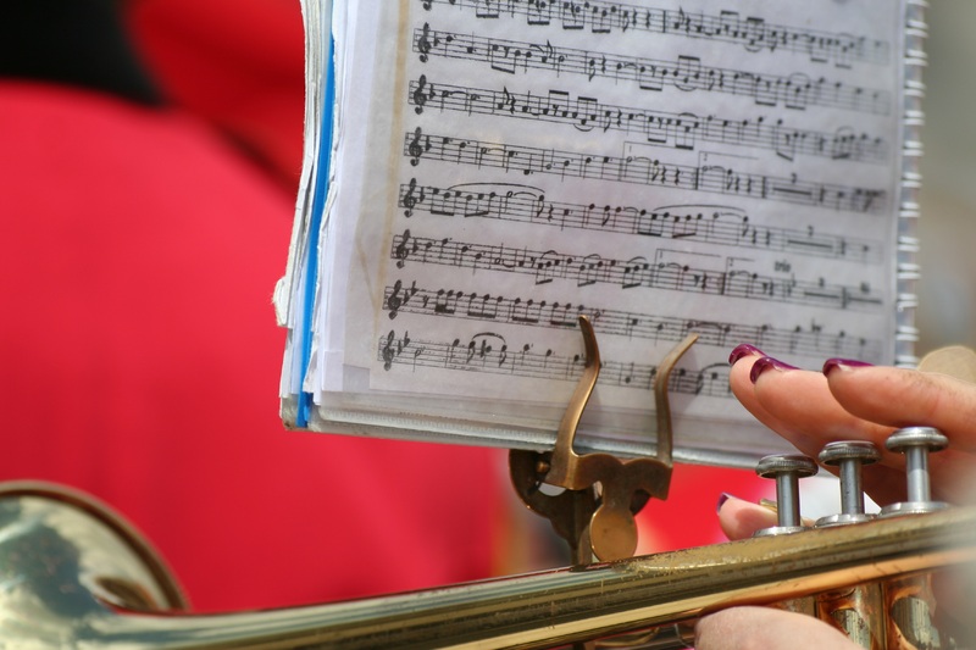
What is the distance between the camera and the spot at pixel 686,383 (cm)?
47.8 cm
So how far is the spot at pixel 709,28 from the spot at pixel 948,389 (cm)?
12.6 cm
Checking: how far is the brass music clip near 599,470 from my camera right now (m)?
0.459 m
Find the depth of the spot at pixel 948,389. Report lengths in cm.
42.4 cm
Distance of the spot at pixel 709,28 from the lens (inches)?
18.7 in
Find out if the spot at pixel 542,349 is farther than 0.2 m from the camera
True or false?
True
